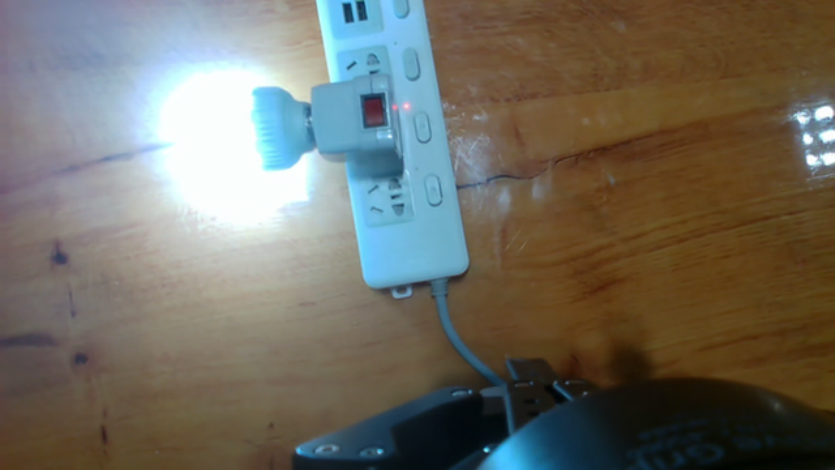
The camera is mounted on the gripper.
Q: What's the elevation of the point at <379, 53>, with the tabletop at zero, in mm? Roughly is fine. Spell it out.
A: Thirty-two millimetres
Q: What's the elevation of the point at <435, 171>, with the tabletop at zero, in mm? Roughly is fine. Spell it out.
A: Twenty-six millimetres
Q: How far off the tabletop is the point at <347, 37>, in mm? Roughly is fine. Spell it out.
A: Thirty-two millimetres
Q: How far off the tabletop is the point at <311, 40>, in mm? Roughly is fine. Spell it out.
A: Zero millimetres
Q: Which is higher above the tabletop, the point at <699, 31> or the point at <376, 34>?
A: The point at <376, 34>
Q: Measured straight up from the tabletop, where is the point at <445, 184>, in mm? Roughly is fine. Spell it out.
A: Twenty-four millimetres
